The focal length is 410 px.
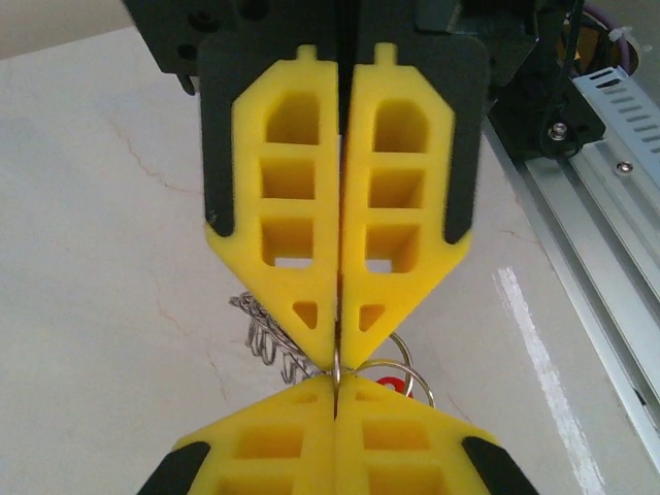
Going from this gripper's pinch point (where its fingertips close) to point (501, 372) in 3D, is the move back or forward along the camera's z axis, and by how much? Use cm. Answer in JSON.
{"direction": "forward", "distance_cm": 13.5}

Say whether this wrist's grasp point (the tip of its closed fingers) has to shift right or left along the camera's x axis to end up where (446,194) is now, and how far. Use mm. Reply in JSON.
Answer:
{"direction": "right", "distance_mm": 21}

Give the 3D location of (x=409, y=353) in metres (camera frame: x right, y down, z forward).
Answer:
(0.047, 0.063, 0.240)

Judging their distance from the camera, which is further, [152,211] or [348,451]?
[152,211]

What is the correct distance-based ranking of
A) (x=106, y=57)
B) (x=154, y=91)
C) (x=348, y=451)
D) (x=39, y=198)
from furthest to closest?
(x=106, y=57), (x=154, y=91), (x=39, y=198), (x=348, y=451)

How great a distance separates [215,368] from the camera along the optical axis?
0.847ft

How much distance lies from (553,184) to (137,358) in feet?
1.03

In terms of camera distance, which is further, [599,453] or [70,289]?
[70,289]

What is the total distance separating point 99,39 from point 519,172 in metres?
0.52

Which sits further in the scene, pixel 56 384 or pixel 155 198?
pixel 155 198

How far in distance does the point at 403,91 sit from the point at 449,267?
3.5 centimetres

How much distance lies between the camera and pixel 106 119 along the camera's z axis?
415mm

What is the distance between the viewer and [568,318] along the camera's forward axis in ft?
0.78

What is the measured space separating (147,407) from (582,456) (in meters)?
0.25

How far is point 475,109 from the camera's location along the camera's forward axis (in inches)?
3.04

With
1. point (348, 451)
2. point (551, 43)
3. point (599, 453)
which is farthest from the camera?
point (551, 43)

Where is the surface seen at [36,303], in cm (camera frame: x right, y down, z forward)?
(-22.6, 4.4, 30.8)

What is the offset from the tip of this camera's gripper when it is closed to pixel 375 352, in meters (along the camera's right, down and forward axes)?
(0.026, 0.029, 0.152)

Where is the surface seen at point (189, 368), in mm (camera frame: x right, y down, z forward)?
(-91, 79, 261)

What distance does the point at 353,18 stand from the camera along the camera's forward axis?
8.1 centimetres

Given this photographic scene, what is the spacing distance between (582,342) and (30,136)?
20.70 inches

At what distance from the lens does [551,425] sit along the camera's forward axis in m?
0.21

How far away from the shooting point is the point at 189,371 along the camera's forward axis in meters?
0.26

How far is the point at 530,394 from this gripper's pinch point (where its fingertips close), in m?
0.17

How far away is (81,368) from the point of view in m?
0.27

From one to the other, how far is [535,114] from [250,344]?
0.880 feet

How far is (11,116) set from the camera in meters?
0.45
